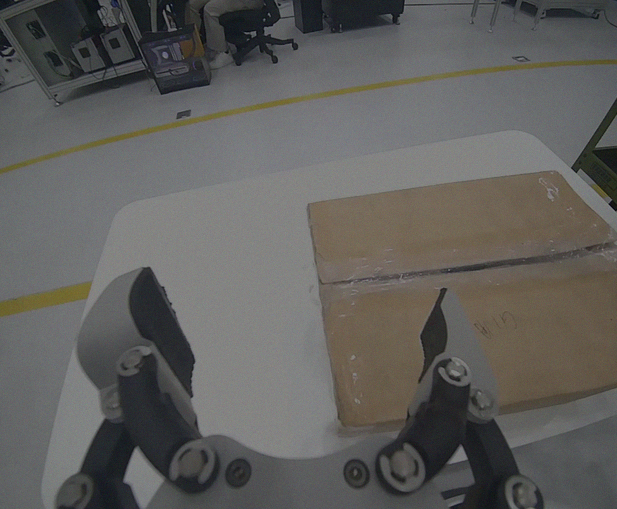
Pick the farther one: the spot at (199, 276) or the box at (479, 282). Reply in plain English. Looking at the spot at (199, 276) and the box at (479, 282), the one further back is the spot at (199, 276).
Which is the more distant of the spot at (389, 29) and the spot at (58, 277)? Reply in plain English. For the spot at (389, 29) versus the spot at (58, 277), the deeper object is the spot at (389, 29).
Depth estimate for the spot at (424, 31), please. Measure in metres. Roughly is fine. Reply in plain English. As far as I can tell, the spot at (424, 31) is 2.9 m from the camera.
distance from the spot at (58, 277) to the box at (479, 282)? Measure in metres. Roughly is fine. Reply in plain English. The estimated distance from the box at (479, 282) to the spot at (58, 277) is 1.8 m.
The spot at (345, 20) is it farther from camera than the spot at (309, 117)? yep
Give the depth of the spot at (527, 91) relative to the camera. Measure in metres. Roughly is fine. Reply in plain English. Measured from the camera, the spot at (527, 91) is 2.1 m away.
